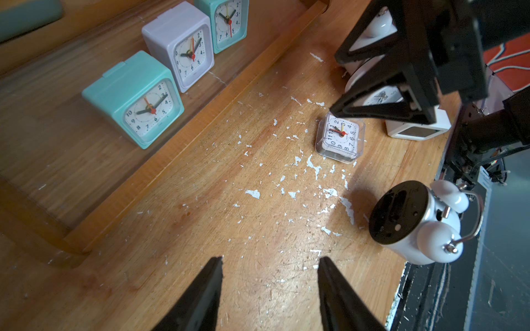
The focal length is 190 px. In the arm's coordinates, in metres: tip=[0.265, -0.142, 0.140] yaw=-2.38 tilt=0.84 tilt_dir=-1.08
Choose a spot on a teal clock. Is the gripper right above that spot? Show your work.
Teal clock: at (135, 95)
Going straight down, the gripper lands at: (236, 245)
Gap right in the image ≈ -0.096 m
Gap up in the image ≈ 0.109 m
Image right, in the arm's axes = (cos(yaw), sin(yaw)) = (cos(-2.38), sin(-2.38)) = (-0.724, -0.690)
Image up, in the arm's axes = (-sin(yaw), cos(yaw)) = (0.690, -0.724)
Move = gap right × image right + gap up × image up = -0.096 × (-0.724, -0.690) + 0.109 × (0.690, -0.724) = (0.145, -0.013) m
New position = tip + move = (0.265, -0.142) + (0.145, -0.013) = (0.410, -0.155) m
Distance to move = √(0.145² + (-0.013)²) = 0.146 m
Lined up (within 0.02 m)? 0.146 ≥ 0.02, so no
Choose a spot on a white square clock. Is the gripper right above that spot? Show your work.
White square clock: at (177, 36)
Going straight down, the gripper lands at: (236, 245)
Gap right in the image ≈ -0.074 m
Gap up in the image ≈ 0.176 m
Image right, in the arm's axes = (cos(yaw), sin(yaw)) = (cos(-2.38), sin(-2.38)) = (-0.724, -0.690)
Image up, in the arm's axes = (-sin(yaw), cos(yaw)) = (0.690, -0.724)
Move = gap right × image right + gap up × image up = -0.074 × (-0.724, -0.690) + 0.176 × (0.690, -0.724) = (0.175, -0.076) m
New position = tip + move = (0.265, -0.142) + (0.175, -0.076) = (0.440, -0.218) m
Distance to move = √(0.175² + (-0.076)²) = 0.191 m
Lined up (within 0.02 m)? 0.191 ≥ 0.02, so no
